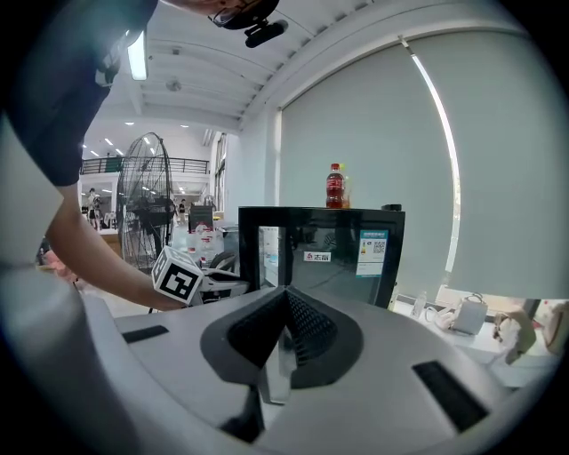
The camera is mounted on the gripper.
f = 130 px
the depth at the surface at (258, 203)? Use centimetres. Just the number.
185.5

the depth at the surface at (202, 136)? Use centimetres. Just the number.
582.0

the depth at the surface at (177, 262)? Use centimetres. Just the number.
17.5

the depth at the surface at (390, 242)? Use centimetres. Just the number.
25.9

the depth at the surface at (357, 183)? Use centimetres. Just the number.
97.3

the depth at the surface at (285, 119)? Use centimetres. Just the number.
162.7

